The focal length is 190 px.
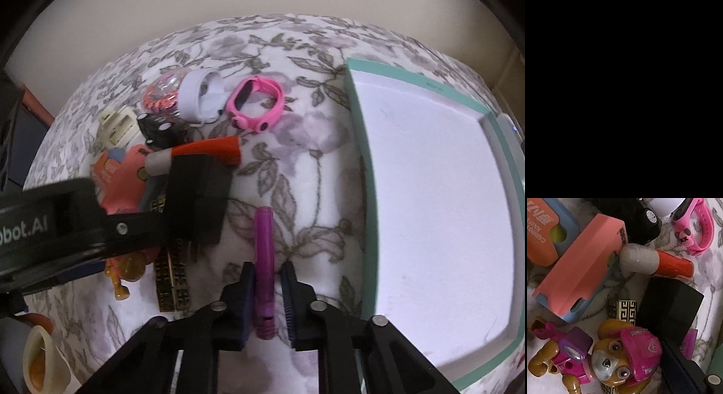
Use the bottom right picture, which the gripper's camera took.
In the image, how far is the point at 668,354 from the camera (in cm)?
10.0

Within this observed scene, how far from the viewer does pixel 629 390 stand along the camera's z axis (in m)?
0.10

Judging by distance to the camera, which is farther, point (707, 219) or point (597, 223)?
point (707, 219)

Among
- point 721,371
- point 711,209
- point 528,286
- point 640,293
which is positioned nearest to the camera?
point 528,286

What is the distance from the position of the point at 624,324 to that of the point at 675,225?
0.12m

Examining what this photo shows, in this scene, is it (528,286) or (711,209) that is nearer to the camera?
(528,286)

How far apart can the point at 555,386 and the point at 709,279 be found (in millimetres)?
184

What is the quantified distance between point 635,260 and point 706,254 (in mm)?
118

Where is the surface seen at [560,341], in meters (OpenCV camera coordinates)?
(-0.034, 0.025, 0.097)

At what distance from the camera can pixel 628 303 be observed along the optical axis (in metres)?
0.13

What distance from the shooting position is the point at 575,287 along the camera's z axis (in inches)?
3.88

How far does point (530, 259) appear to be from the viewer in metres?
0.10

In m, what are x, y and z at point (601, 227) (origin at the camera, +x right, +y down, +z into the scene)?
(-0.012, -0.040, 0.104)

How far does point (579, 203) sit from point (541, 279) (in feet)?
0.22

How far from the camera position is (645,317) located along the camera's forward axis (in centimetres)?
13.4

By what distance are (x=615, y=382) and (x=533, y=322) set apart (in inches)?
2.51

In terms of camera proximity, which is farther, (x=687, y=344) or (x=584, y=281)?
(x=687, y=344)

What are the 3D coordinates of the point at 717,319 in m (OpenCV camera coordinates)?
(0.113, 0.029, 0.208)

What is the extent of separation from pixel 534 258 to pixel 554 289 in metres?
0.03

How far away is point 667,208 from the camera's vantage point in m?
0.14

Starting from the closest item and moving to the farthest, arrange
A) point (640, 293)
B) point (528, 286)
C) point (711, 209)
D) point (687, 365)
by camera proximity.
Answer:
point (687, 365)
point (528, 286)
point (640, 293)
point (711, 209)

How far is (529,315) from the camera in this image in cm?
11.6

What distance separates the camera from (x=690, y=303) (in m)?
0.13
